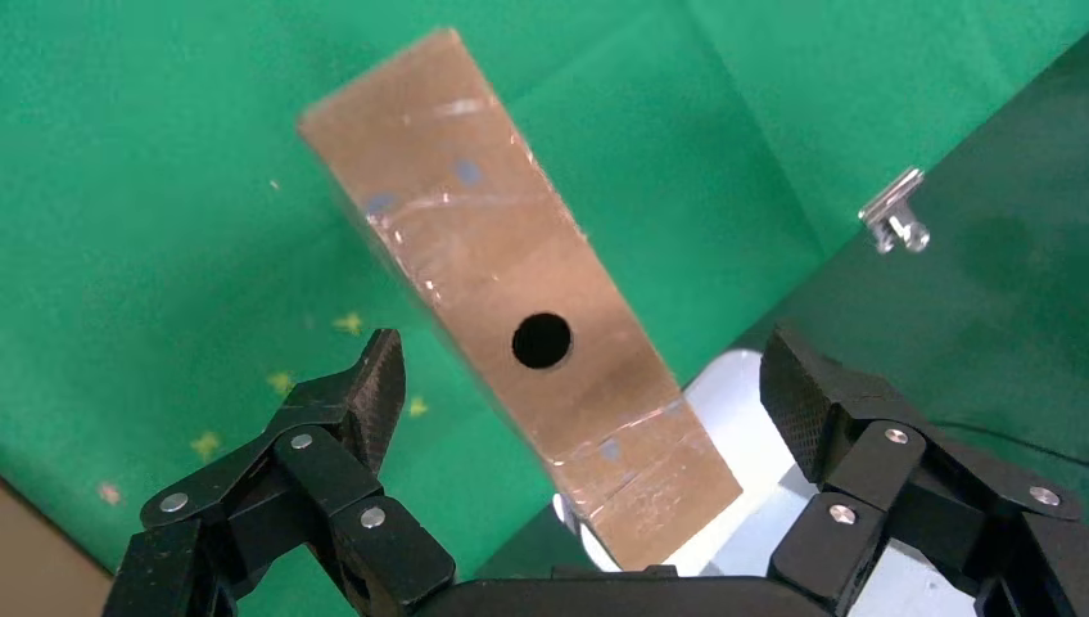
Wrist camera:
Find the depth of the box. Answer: 16 cm
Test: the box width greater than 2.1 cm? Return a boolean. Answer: true
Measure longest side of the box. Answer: 17 cm
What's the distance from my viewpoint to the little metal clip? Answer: 51 cm
